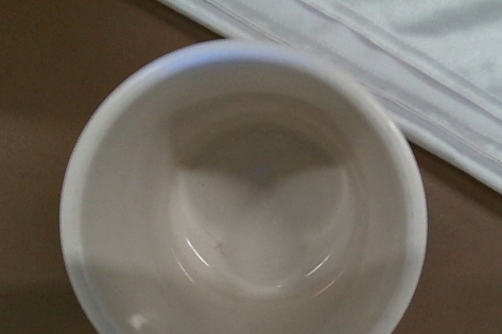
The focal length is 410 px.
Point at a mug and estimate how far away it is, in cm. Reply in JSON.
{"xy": [244, 223], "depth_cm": 18.4}
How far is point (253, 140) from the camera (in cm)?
17.7
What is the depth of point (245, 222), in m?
0.184
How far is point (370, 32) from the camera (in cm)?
21.0
